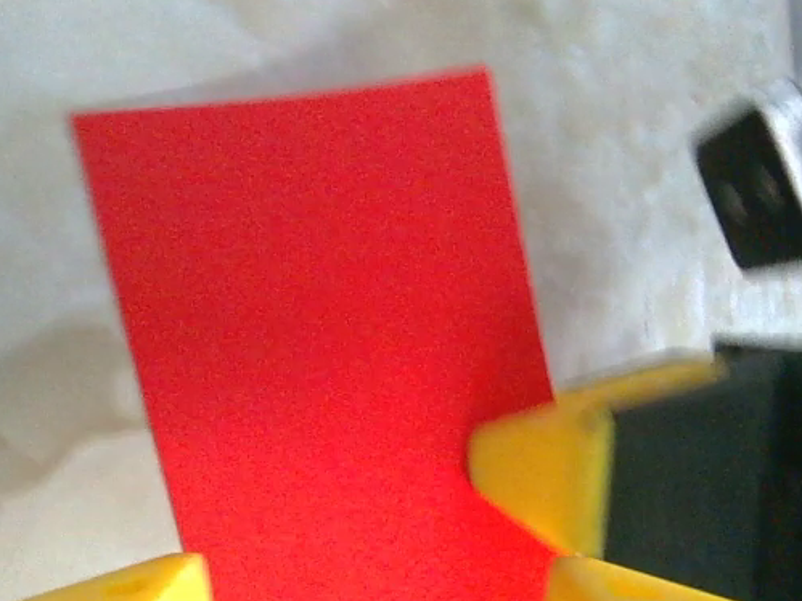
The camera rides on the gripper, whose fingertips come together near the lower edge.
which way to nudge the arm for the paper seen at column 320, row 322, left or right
Left.
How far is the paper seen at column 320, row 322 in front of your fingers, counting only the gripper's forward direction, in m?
0.072 metres.
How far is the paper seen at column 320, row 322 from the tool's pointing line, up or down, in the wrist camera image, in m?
Up 0.012 metres.
